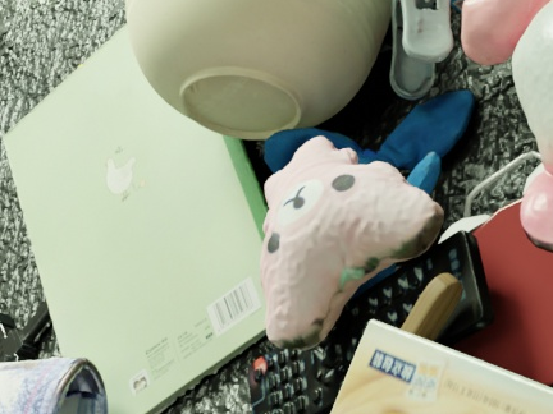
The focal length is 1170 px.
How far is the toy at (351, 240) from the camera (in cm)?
54.2
